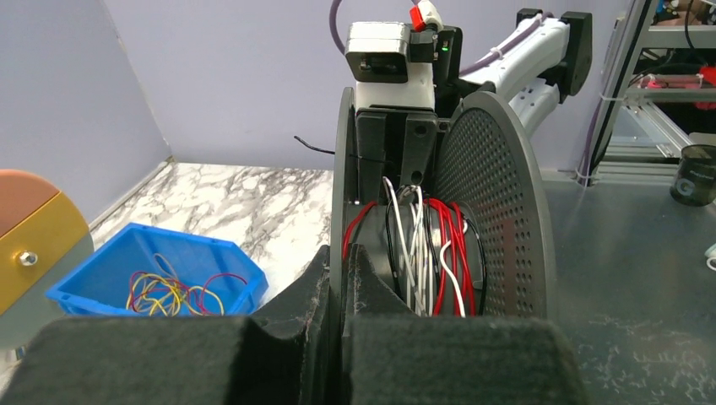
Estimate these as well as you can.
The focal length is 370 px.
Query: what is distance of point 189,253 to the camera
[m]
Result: It's roughly 0.569m from the lens.
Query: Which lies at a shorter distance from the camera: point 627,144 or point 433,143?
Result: Should be point 433,143.
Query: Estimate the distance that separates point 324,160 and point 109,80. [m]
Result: Approximately 0.515m.
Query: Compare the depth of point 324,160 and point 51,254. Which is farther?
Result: It would be point 324,160.
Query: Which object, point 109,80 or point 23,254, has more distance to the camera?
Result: My answer is point 109,80.
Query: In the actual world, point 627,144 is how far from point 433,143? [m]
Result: Just about 0.849m.
